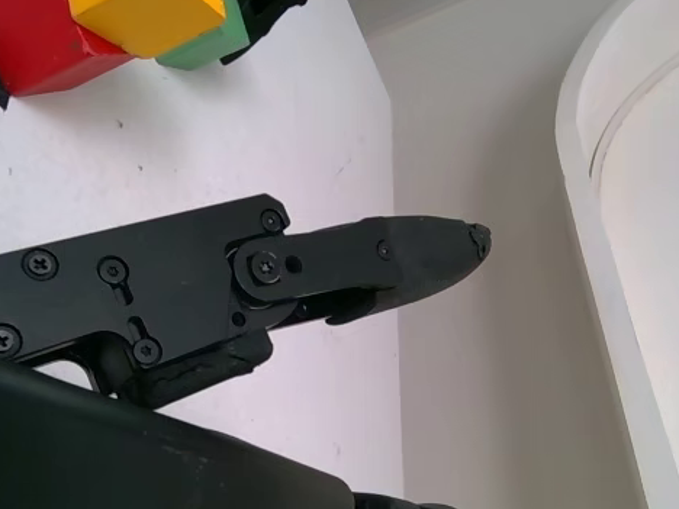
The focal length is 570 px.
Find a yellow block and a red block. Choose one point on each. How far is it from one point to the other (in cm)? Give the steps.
Yellow block: pixel (147, 22), depth ≈ 23.1 cm
Red block: pixel (41, 51), depth ≈ 23.4 cm
Difference across the image ≈ 4.6 cm
Depth difference = 23.4 - 23.1 = 0.3 cm
Straight-line distance = sqrt(difference across the image^2 + depth difference^2) = sqrt(4.6^2 + 0.3^2) = 4.6 cm
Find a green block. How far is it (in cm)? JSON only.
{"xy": [228, 39], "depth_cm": 33.9}
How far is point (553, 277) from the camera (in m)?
0.696
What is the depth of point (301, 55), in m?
0.585
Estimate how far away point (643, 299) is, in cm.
65.1
